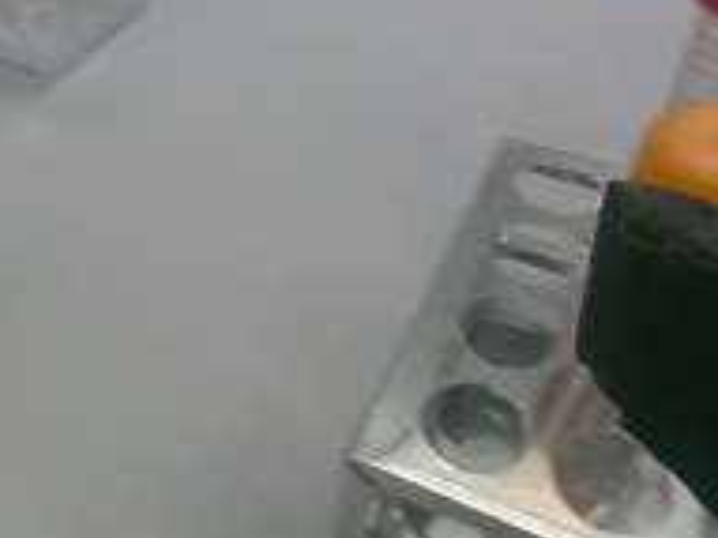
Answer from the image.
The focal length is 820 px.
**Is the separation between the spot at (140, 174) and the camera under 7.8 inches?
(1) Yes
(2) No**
2

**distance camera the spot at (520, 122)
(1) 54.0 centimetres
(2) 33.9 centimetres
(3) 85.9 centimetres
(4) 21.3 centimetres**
2

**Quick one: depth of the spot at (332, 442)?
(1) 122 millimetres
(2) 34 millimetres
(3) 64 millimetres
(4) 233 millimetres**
4

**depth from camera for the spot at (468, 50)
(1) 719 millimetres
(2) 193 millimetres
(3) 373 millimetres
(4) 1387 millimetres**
3

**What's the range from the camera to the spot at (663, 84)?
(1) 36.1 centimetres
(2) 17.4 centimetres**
1

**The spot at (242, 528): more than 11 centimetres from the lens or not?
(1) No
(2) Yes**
2

